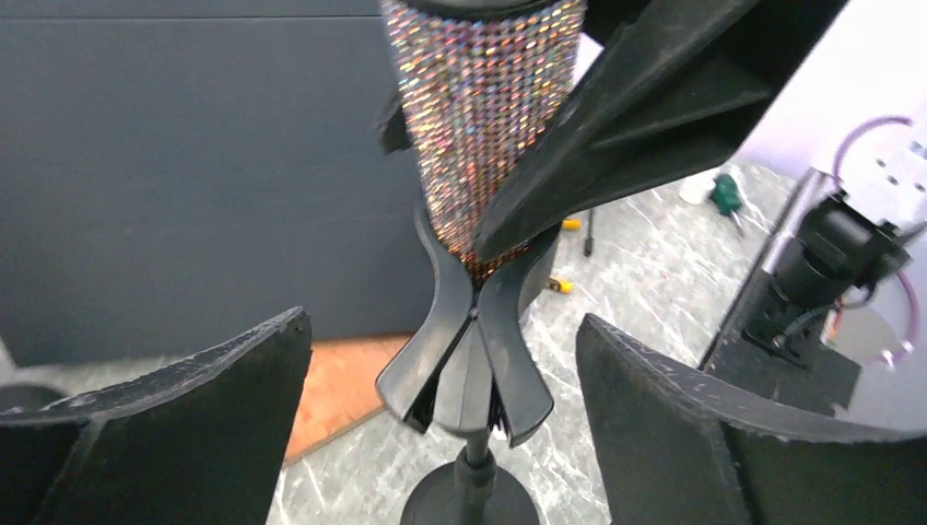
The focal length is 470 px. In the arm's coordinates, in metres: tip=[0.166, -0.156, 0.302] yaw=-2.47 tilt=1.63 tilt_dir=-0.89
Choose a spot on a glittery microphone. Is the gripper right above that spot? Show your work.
Glittery microphone: pixel (484, 51)
Where the gripper would land: (442, 320)
Error right in the image ≈ 0.005 m
Error up in the image ≈ -0.003 m
Image right, in the arm's axes = (cos(yaw), sin(yaw)) = (cos(-2.47), sin(-2.47)) = (-0.783, -0.622)
Image up, in the arm's axes = (-sin(yaw), cos(yaw)) = (0.622, -0.783)
Move = error right × image right + error up × image up = 0.005 × (-0.783, -0.622) + (-0.003) × (0.622, -0.783) = (-0.006, -0.001) m
New position = tip + move = (0.166, -0.156) + (-0.006, -0.001) = (0.160, -0.157) m
Length of the move = √((-0.006)² + (-0.001)²) = 0.006 m
Lined up (within 0.02 m)? 0.006 < 0.02, so yes
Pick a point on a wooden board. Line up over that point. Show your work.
Wooden board: pixel (339, 404)
Where the gripper would land: (442, 320)
Error right in the image ≈ -0.090 m
Error up in the image ≈ 0.104 m (measured parallel to the ground, though from here the point appears below the landing spot)
Image right, in the arm's axes = (cos(yaw), sin(yaw)) = (cos(-2.47), sin(-2.47)) = (-0.783, -0.622)
Image up, in the arm's axes = (-sin(yaw), cos(yaw)) = (0.622, -0.783)
Move = error right × image right + error up × image up = -0.090 × (-0.783, -0.622) + 0.104 × (0.622, -0.783) = (0.135, -0.025) m
New position = tip + move = (0.166, -0.156) + (0.135, -0.025) = (0.301, -0.181) m
Length of the move = √(0.135² + (-0.025)²) = 0.137 m
Lined up before moving (within 0.02 m)? 0.137 ≥ 0.02, so no
